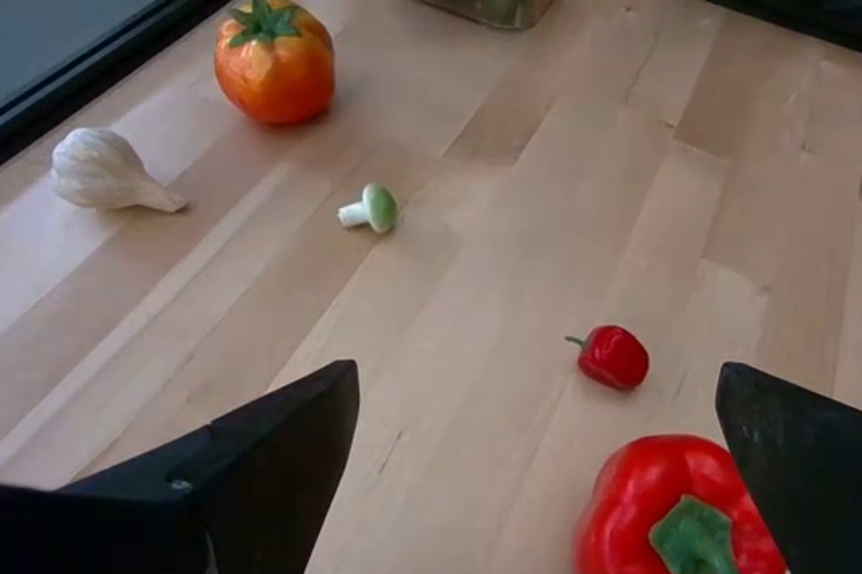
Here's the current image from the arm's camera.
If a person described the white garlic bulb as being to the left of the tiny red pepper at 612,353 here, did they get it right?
Yes

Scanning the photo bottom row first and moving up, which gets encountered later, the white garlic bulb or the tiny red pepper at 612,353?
The white garlic bulb

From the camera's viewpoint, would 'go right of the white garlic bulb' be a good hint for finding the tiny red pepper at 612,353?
Yes

